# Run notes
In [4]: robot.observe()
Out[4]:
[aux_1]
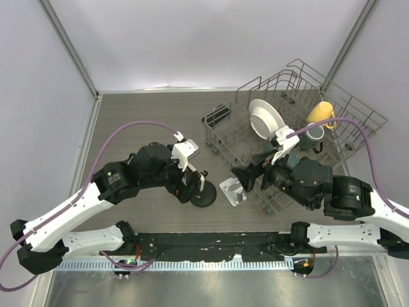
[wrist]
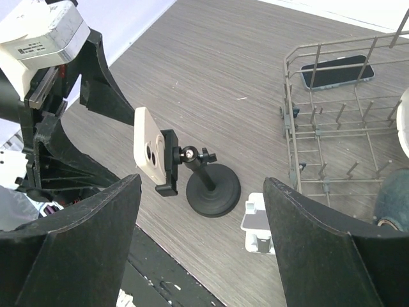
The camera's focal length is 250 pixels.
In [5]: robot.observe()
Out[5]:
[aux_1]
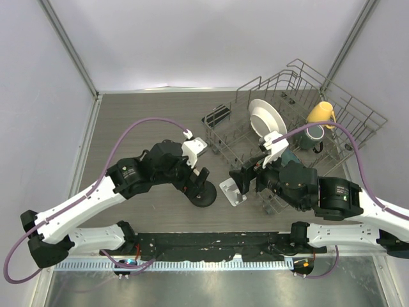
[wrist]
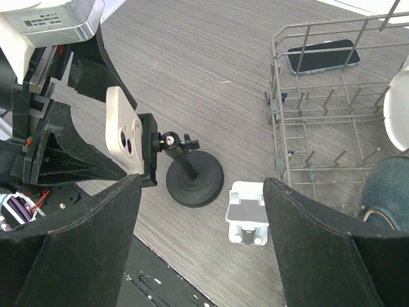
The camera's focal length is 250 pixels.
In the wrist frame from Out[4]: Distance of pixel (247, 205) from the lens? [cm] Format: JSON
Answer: {"answer_cm": 44.2}
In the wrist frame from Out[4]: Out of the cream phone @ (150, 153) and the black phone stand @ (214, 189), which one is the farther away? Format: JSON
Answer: {"answer": "black phone stand"}
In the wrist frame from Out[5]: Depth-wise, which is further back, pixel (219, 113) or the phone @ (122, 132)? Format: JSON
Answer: {"answer": "pixel (219, 113)"}
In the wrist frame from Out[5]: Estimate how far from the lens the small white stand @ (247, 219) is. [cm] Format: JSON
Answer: {"answer_cm": 33.2}
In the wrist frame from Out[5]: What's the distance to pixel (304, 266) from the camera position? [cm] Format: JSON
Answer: {"answer_cm": 8.9}
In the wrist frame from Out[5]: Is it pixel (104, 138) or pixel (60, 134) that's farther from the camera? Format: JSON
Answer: {"answer": "pixel (104, 138)"}
